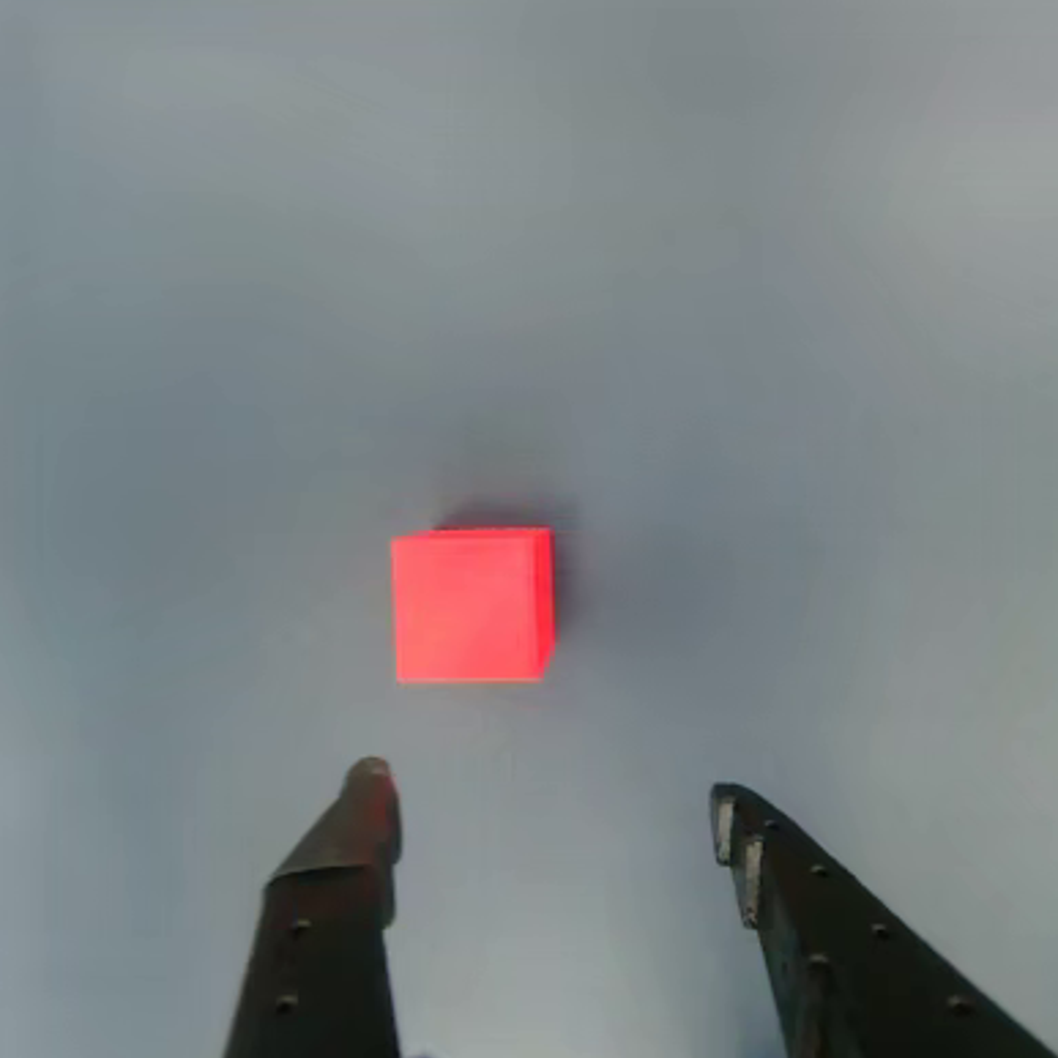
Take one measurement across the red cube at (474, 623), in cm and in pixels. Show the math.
Actual span ≈ 3.6 cm
Edge pixels: (474, 529), (474, 682)
Span in pixels = 682 - 529 = 153 px
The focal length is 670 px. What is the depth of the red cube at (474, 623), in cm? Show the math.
Distance from the camera = focal length · actual span / span in pixels = 670 · 3.6 / 153 = 15.8 cm
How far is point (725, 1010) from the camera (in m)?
0.19
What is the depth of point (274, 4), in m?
0.17
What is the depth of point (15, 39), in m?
0.18
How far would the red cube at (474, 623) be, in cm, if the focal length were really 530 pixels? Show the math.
Distance from the camera = focal length · actual span / span in pixels = 530 · 3.6 / 153 = 12.5 cm
